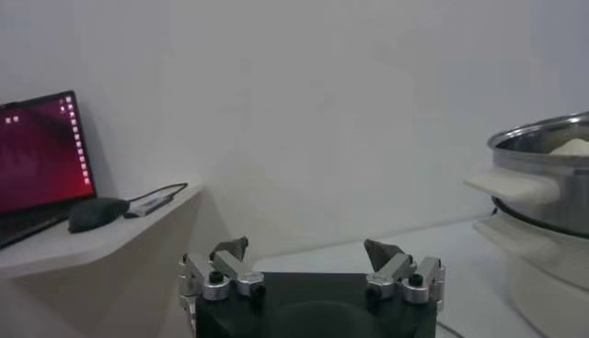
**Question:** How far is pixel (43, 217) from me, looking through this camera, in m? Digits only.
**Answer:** 0.556

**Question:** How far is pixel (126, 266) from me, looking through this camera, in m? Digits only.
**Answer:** 0.726

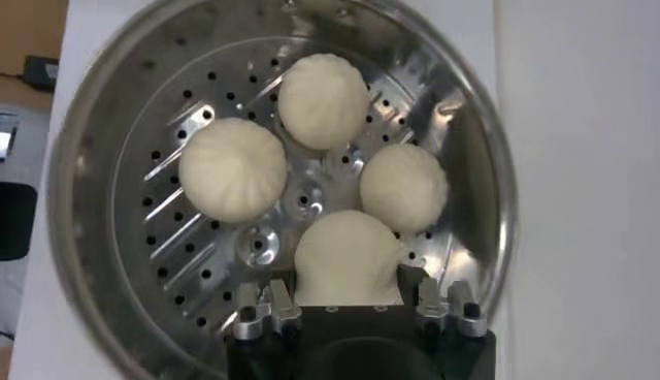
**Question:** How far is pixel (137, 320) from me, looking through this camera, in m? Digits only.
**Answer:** 0.221

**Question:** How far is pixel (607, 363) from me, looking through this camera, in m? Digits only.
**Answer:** 0.495

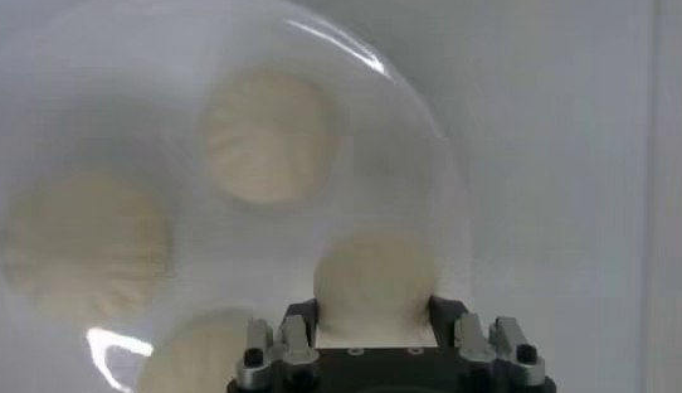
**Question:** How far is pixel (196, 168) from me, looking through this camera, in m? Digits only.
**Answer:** 0.255

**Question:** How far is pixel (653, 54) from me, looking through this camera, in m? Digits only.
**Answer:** 0.347

